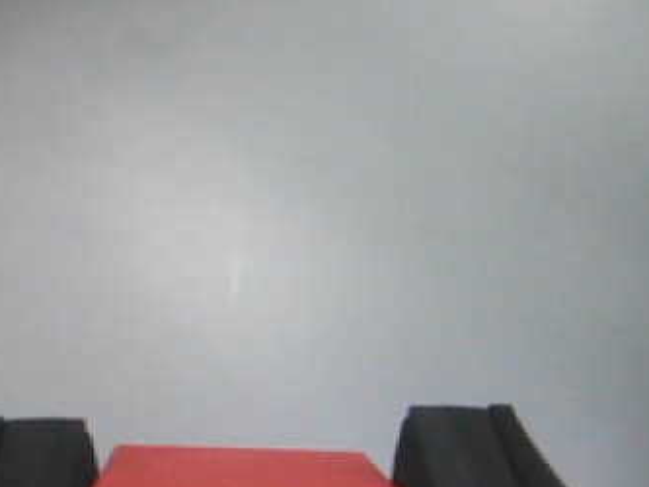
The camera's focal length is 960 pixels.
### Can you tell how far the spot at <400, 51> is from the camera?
around 5.2 ft

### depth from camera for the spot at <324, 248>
around 4.4 ft

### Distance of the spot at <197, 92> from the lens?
around 4.9 ft

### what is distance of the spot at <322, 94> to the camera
around 5.0 ft

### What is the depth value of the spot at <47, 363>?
around 4.0 ft

